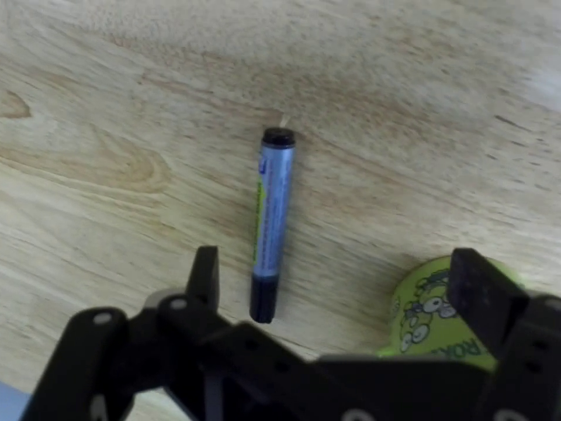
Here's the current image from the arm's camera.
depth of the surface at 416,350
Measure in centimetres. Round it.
It's 21 cm away.
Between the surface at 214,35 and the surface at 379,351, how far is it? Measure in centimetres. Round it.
It comes to 22 cm.
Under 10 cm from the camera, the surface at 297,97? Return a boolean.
false
